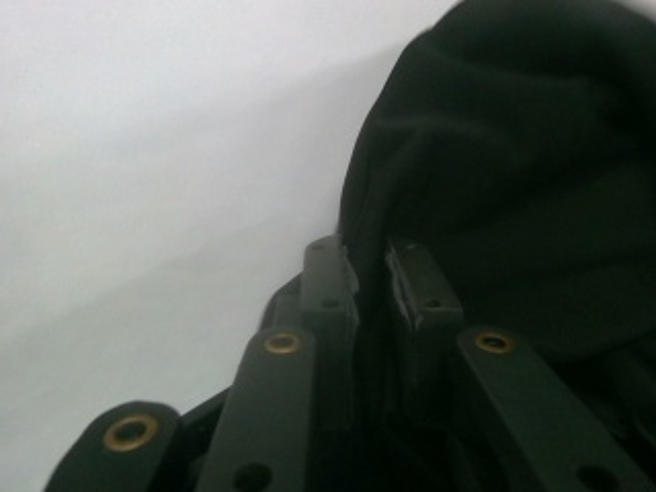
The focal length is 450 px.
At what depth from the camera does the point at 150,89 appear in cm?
16.9

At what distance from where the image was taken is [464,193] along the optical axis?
12.4cm

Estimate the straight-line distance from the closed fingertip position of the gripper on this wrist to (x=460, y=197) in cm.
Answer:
3.7

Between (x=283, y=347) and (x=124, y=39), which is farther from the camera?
(x=124, y=39)

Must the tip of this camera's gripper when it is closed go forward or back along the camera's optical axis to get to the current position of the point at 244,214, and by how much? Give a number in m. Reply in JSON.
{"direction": "forward", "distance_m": 0.040}

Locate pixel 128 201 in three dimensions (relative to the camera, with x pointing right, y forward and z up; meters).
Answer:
(-0.066, 0.146, 0.015)

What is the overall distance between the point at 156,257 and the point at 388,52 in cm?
14.4

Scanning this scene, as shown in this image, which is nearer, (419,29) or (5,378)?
(5,378)

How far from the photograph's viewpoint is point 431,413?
0.260ft

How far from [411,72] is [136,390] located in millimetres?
121

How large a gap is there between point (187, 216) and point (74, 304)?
0.043 meters

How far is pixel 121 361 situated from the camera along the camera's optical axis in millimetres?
123

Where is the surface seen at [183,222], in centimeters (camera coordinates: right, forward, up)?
(-4.8, 14.7, 0.8)

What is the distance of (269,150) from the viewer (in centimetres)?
16.8

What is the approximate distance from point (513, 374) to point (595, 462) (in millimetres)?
16

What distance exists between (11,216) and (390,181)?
0.116m

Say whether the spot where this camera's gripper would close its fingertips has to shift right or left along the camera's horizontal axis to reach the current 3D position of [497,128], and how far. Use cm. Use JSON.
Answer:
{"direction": "right", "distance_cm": 4.1}

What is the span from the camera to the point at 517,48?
0.131 metres

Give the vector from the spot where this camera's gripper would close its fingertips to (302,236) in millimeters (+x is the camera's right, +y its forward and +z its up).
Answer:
(-16, 41, 11)

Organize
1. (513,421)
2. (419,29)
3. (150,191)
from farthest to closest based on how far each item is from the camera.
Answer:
1. (419,29)
2. (150,191)
3. (513,421)

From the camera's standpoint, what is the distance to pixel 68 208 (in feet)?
0.460

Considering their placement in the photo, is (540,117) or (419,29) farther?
(419,29)

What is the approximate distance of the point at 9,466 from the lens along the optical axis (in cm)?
10.7

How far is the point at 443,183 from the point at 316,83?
0.304 feet

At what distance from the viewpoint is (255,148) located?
0.167 metres

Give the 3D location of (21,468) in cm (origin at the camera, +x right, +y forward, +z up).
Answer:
(-7.6, 10.7, -5.5)

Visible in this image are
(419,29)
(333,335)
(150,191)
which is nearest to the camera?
(333,335)
